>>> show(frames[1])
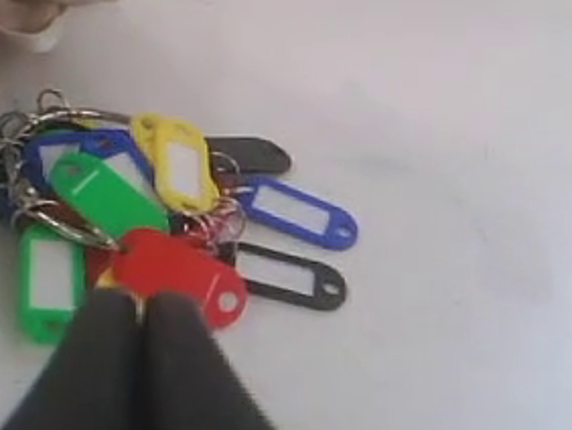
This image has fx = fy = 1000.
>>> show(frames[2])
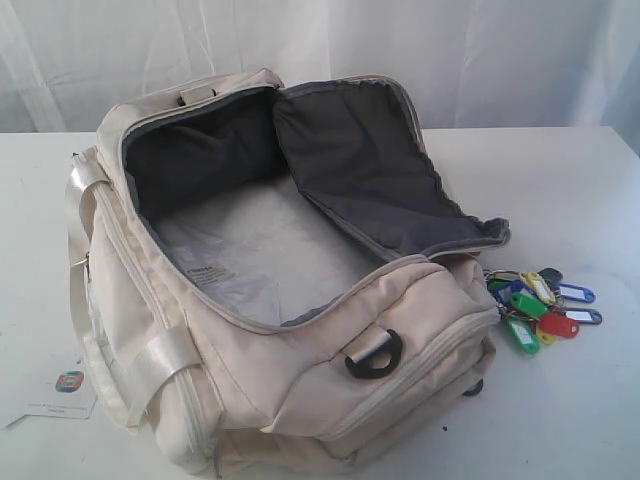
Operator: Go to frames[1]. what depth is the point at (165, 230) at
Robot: 34.0 centimeters
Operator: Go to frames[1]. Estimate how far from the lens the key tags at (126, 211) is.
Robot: 33.8 centimeters
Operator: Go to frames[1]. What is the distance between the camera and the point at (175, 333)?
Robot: 10.5 centimeters
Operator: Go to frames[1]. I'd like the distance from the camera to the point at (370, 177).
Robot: 41.9 centimeters
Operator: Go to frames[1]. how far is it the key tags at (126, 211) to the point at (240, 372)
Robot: 6.4 centimeters
